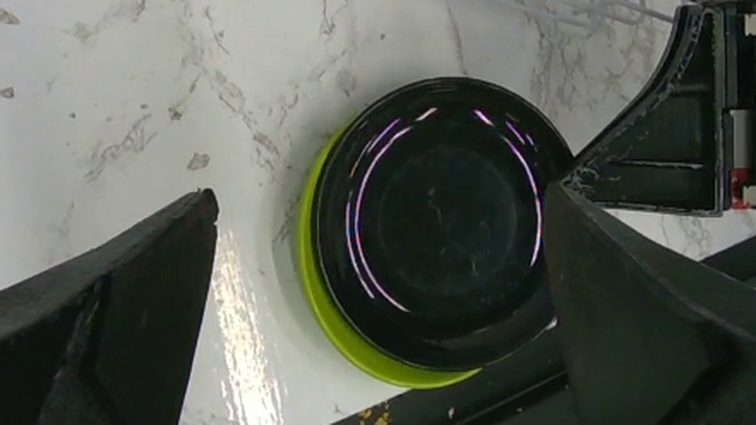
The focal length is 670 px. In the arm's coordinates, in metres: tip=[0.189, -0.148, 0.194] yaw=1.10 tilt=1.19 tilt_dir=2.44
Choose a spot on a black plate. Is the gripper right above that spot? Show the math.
Black plate: at (427, 218)
Going straight down, the gripper lands at: (177, 250)
Error right in the image ≈ 0.123 m
Error up in the image ≈ 0.019 m
Image right, in the arm's axes = (cos(yaw), sin(yaw)) = (cos(1.10), sin(1.10)) = (0.454, 0.891)
Image up, in the arm's axes = (-sin(yaw), cos(yaw)) = (-0.891, 0.454)
Move = error right · image right + error up · image up = 0.123 · (0.454, 0.891) + 0.019 · (-0.891, 0.454) = (0.039, 0.118) m
Target = tip + move = (0.189, -0.148) + (0.039, 0.118) = (0.228, -0.030) m
Distance to move = √(0.039² + 0.118²) = 0.124 m
Lined up (within 0.02 m)? 0.124 ≥ 0.02, so no
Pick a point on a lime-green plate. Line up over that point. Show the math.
Lime-green plate: at (388, 369)
Going straight down, the gripper lands at: (177, 250)
Error right in the image ≈ 0.100 m
Error up in the image ≈ -0.055 m
Image right, in the arm's axes = (cos(yaw), sin(yaw)) = (cos(1.10), sin(1.10)) = (0.454, 0.891)
Image up, in the arm's axes = (-sin(yaw), cos(yaw)) = (-0.891, 0.454)
Move = error right · image right + error up · image up = 0.100 · (0.454, 0.891) + (-0.055) · (-0.891, 0.454) = (0.094, 0.064) m
Target = tip + move = (0.189, -0.148) + (0.094, 0.064) = (0.283, -0.084) m
Distance to move = √(0.094² + 0.064²) = 0.114 m
Already lined up (within 0.02 m)? 0.114 ≥ 0.02, so no
